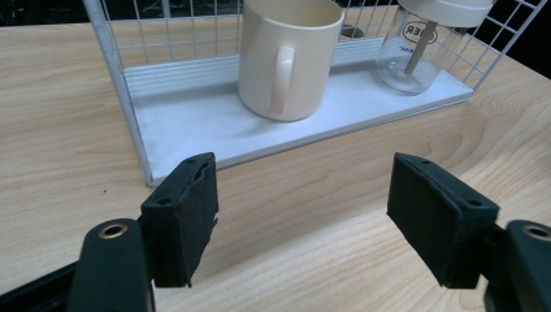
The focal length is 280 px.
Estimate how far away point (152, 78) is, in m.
0.285
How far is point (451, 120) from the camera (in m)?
0.337
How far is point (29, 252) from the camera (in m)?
0.175
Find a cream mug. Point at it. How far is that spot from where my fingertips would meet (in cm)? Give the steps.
Where the fingertips would meet: pixel (299, 174), depth ≈ 11.4 cm
Cream mug: pixel (291, 27), depth ≈ 19.7 cm
Forward = object depth - fingertip depth = 19.7 - 11.4 = 8.3 cm
Right of the fingertips ≈ 0.2 cm
Down from the fingertips ≈ -9.7 cm
Total distance = √(forward² + right² + down²) = √(8.3² + 0.2² + (-9.7)²) = 12.8 cm
